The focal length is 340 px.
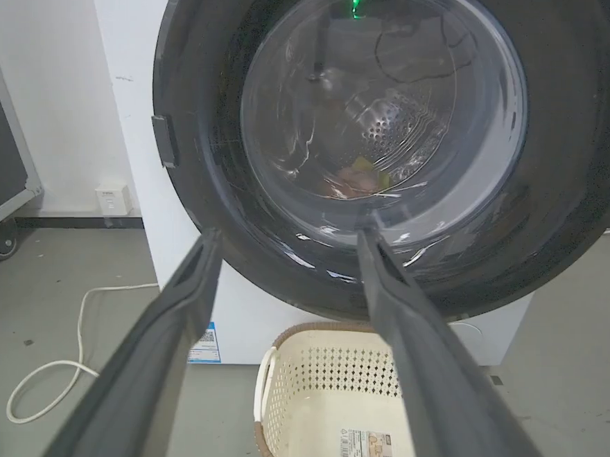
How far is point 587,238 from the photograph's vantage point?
370 millimetres

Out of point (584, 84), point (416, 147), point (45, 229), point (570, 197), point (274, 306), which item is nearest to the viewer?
point (584, 84)

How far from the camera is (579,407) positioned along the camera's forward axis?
0.608 meters

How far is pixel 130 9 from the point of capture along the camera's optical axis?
34.8cm

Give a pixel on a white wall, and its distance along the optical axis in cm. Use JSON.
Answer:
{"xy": [60, 80], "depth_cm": 89.1}

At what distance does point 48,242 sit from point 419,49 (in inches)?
47.45

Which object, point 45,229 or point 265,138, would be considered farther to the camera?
point 45,229

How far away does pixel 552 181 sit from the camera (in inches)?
15.37

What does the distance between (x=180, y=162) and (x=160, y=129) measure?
1.75 inches

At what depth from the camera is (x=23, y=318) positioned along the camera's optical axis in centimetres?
77.8

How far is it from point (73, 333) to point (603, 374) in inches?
43.67

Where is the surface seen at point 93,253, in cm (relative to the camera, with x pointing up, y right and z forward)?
(-7.6, -64.9, 101.4)

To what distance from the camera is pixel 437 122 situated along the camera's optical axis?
1.431 ft

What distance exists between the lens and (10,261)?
0.972m

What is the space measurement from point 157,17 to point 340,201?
12.67 inches

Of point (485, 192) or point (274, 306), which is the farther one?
point (274, 306)

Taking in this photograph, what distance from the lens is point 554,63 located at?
342 mm

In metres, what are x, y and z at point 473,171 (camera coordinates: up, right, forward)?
(0.074, 0.216, 0.438)
